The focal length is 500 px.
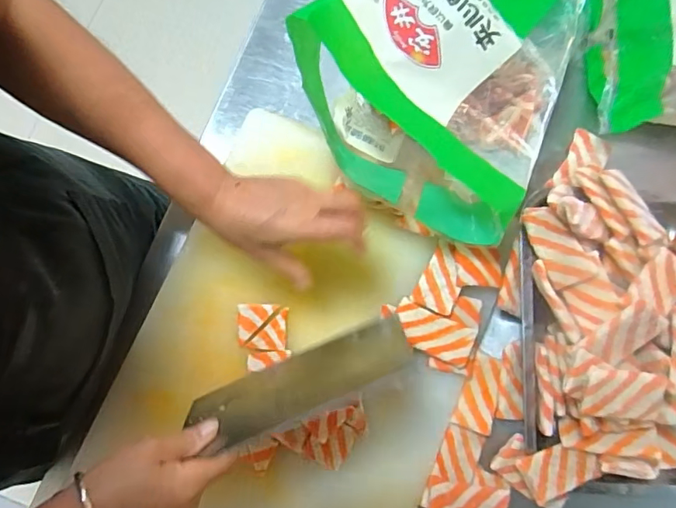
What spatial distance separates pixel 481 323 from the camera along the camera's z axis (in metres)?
0.538

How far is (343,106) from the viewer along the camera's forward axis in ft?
1.712

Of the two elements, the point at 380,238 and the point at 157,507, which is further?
the point at 380,238

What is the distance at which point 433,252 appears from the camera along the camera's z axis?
53.7 cm

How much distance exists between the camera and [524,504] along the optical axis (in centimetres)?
69.5

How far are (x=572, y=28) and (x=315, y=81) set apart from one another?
0.998 ft

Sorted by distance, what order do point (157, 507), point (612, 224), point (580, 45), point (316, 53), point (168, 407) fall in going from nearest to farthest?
point (157, 507)
point (316, 53)
point (168, 407)
point (612, 224)
point (580, 45)

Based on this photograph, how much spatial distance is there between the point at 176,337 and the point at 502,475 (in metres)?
0.359

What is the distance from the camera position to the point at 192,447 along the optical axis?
15.03 inches

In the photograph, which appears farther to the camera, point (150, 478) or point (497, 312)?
point (497, 312)

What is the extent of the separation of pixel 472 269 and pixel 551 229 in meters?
0.088

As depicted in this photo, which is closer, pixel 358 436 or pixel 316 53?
pixel 316 53

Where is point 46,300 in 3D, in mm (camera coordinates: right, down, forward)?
(-224, 36, 370)

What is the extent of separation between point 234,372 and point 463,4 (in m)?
0.426

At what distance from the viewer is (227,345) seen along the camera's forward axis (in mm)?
518

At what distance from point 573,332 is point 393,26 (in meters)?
0.328

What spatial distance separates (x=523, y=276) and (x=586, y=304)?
0.212 ft

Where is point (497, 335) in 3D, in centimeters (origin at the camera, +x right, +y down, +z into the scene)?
(17.1, 8.8, 56.3)

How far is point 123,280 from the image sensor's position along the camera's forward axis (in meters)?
0.471

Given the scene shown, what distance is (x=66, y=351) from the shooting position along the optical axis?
1.269ft

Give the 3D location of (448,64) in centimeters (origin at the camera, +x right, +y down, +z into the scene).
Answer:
(10.6, -18.4, 49.1)

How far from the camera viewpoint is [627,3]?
1.939ft

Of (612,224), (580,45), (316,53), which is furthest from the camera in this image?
(580,45)
